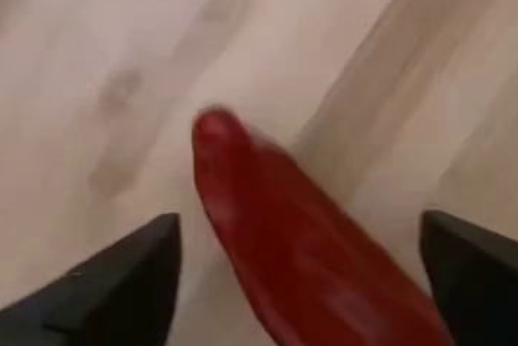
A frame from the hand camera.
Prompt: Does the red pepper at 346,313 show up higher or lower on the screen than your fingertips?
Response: lower

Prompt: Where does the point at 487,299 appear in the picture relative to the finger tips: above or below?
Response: below

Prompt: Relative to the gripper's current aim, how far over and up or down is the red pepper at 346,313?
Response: right 14 mm, then down 26 mm

